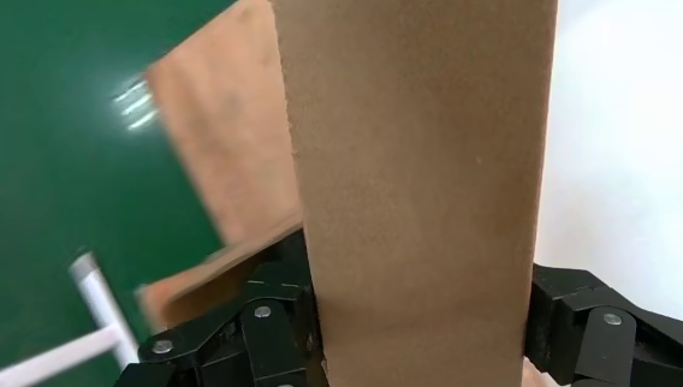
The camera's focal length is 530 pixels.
1. If you measured from the camera, would the point at (41, 208) or the point at (657, 254) be closer?
the point at (657, 254)
2. If you measured from the camera, would the point at (84, 144) or the point at (660, 226) be closer?
the point at (660, 226)
3. If you measured from the camera, would the point at (586, 126) or the point at (33, 118) be closer?
the point at (586, 126)
4. What's the distance from my viewpoint to the point at (119, 194)? A rough figure will do.
approximately 84 centimeters
5. Can you estimate how far the point at (660, 226) is from the point at (84, 144)? A rough figure will do.
approximately 82 centimeters
6. Please estimate how far the point at (586, 126) lies from the point at (41, 208). A rough figure will do.
approximately 83 centimeters
